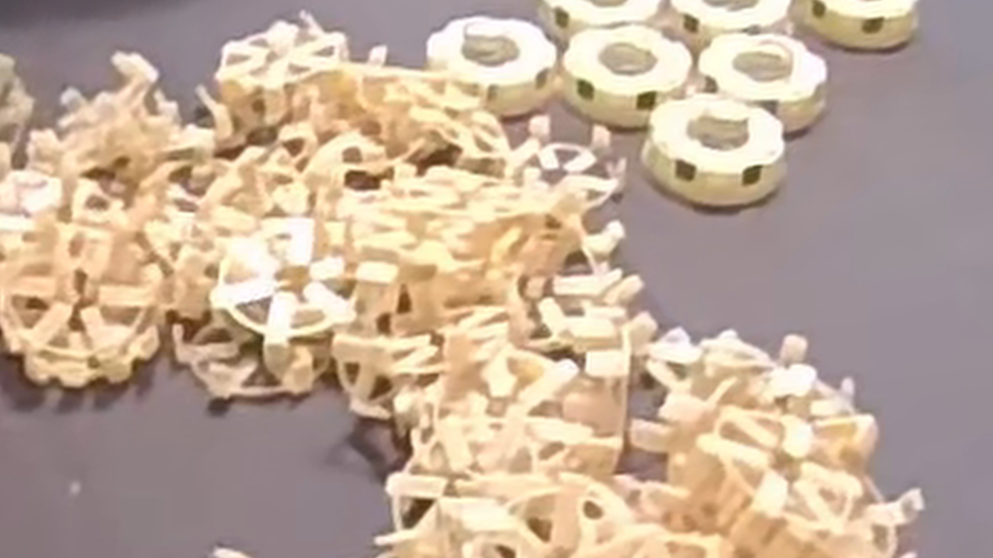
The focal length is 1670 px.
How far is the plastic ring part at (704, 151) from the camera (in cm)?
79.1
